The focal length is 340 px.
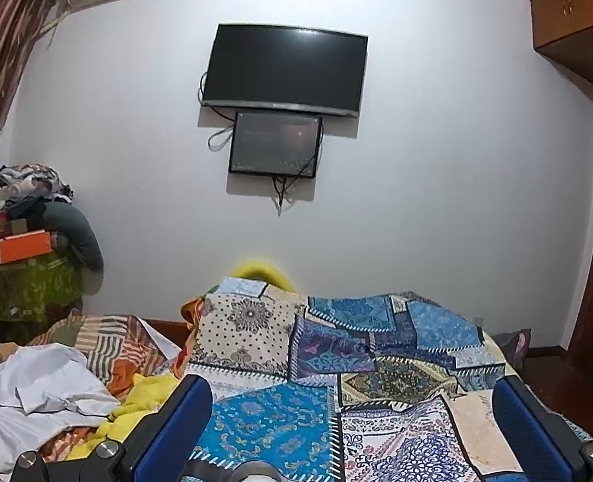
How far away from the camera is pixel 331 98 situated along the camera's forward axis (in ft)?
4.820

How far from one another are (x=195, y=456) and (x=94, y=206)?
162.0cm

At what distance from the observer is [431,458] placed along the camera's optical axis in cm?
30.5

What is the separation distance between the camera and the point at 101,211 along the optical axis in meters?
1.570

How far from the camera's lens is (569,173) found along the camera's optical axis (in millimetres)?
1597

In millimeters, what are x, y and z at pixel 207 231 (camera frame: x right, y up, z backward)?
(-440, 54, -1616)

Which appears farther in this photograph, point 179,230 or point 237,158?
point 179,230

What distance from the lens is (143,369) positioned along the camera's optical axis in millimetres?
912

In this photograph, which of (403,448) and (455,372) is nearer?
(403,448)

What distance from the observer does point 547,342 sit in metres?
1.793

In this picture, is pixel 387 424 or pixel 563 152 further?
pixel 563 152

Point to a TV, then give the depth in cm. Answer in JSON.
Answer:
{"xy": [285, 70], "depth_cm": 144.1}

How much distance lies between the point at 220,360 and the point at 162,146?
1231 mm

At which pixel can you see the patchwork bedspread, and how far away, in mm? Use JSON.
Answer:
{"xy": [296, 423], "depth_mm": 430}

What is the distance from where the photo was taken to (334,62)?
144.0cm

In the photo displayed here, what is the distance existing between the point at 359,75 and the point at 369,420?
1482 mm

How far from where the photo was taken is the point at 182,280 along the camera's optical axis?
164.8cm

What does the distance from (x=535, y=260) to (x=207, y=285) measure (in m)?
1.914

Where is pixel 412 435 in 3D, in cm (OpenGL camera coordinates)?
(14.7, -25.5, -37.0)

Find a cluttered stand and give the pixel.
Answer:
(31, 259)
